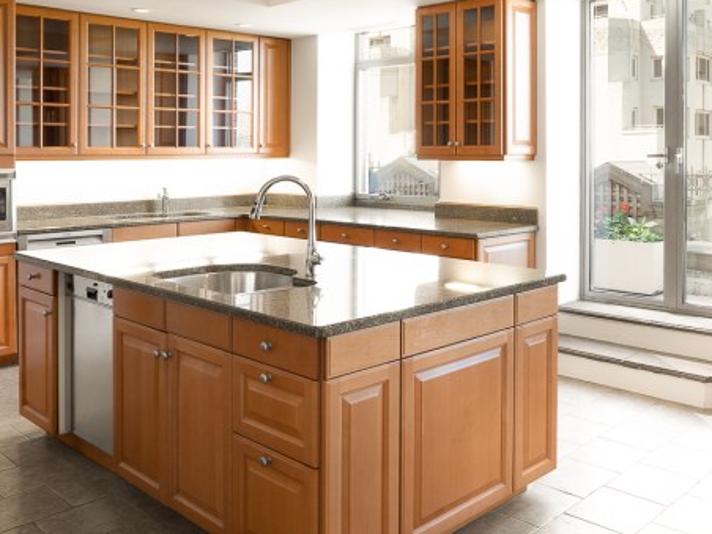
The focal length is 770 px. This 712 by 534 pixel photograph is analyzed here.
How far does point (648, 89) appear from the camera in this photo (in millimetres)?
4779

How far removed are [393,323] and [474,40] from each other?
3.13m

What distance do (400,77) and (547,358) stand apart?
419 centimetres

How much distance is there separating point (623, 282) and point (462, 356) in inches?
110

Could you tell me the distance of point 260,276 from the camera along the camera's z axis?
3.51 m

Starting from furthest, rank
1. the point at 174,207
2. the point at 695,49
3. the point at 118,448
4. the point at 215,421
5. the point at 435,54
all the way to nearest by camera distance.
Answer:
the point at 174,207 > the point at 435,54 > the point at 695,49 > the point at 118,448 > the point at 215,421

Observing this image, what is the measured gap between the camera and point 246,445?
8.97 feet

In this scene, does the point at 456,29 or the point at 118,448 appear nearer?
the point at 118,448

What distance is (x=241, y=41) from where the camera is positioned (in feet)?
22.4

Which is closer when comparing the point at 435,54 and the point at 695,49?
the point at 695,49

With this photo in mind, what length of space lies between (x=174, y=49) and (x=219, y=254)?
329cm

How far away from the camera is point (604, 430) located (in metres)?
3.89

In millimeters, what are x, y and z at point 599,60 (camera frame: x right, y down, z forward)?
(1721, -1457, 5132)

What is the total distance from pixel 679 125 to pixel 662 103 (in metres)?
0.20

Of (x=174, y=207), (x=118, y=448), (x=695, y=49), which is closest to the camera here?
(x=118, y=448)

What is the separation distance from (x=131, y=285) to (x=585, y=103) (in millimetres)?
3455

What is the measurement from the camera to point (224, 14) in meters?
6.03

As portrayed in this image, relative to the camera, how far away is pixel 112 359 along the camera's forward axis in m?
3.50

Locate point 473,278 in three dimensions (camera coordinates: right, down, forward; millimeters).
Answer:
(470, 40, 3026)

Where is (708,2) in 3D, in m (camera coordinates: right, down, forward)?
(2.20, -1.65, 4.38)

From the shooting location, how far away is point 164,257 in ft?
12.3

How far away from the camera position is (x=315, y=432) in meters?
2.42

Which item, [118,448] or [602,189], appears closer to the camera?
[118,448]
